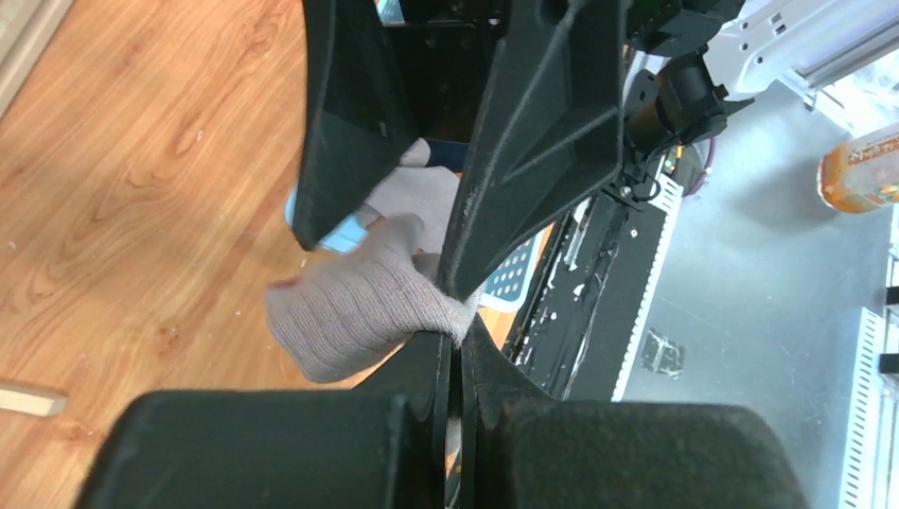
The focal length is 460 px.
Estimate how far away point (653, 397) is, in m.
0.51
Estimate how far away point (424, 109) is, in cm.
19.3
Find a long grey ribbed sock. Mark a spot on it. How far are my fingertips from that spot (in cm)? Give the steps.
Where the fingertips would meet: pixel (455, 316), depth ≈ 14.9 cm
Long grey ribbed sock: pixel (364, 299), depth ≈ 11.8 cm
Forward = object depth - fingertip depth = 11.8 - 14.9 = -3.1 cm
Right of the fingertips ≈ -2.3 cm
Down from the fingertips ≈ -0.8 cm
Straight-line distance = √(forward² + right² + down²) = √((-3.1)² + (-2.3)² + (-0.8)²) = 3.9 cm
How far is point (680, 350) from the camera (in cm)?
53.5
